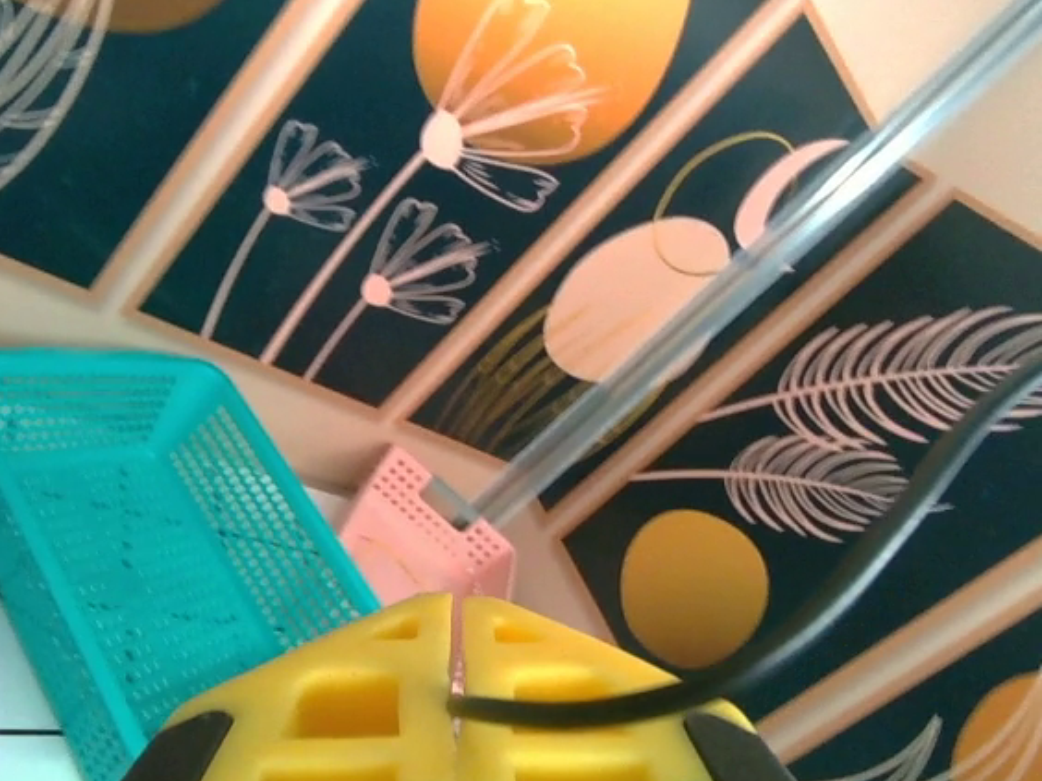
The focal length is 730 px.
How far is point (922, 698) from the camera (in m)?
0.659
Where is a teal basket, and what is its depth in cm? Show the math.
Pixel: (161, 556)
Opposite edges: (2, 597), (258, 422)
Apparent size = √((258 − 2)² + (597 − 422)²) = 310 px
Physical size ≈ 25.4 cm
Distance = focal length × physical size ÷ apparent size = 730 × 25.4 ÷ 310 = 59.8 cm
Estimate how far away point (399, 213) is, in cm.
70.6
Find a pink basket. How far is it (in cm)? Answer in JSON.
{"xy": [407, 551], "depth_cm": 90.4}
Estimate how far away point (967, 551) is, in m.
0.674
